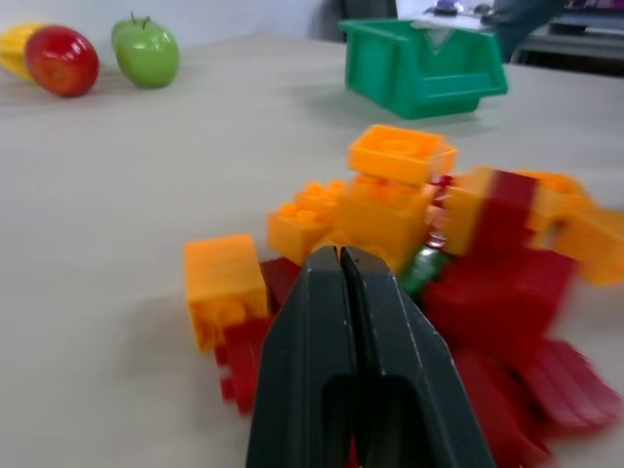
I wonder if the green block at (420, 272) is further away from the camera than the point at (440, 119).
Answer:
nope
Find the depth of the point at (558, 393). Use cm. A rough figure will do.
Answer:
Close to 13 centimetres.
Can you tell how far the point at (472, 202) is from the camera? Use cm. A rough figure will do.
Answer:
The point at (472, 202) sits about 16 centimetres away.
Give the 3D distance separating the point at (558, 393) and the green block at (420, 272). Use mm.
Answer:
~61 millimetres
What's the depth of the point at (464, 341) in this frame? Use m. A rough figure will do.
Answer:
The camera is 0.14 metres from the point at (464, 341).
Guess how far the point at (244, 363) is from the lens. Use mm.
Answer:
Around 136 millimetres.
